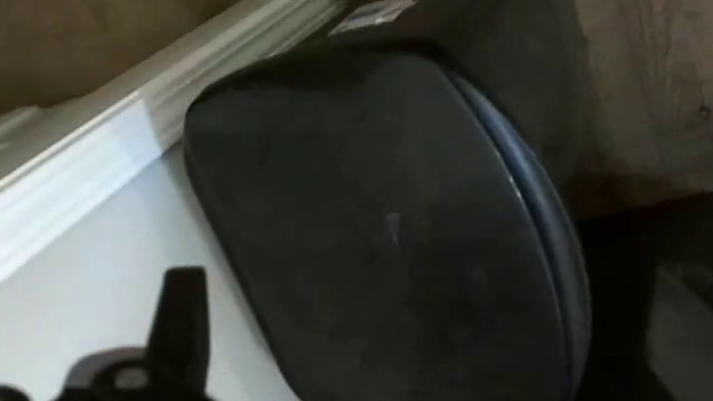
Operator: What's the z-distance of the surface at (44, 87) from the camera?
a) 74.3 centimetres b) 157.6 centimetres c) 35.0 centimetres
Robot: b) 157.6 centimetres
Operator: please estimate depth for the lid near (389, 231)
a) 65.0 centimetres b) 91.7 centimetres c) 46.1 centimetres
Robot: a) 65.0 centimetres
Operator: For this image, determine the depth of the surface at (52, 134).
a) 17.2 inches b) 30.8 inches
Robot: b) 30.8 inches
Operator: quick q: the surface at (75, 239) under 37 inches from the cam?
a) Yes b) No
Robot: a) Yes
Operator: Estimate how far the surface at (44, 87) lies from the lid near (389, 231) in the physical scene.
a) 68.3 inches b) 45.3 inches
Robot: b) 45.3 inches
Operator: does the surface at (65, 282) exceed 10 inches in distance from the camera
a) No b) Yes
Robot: b) Yes
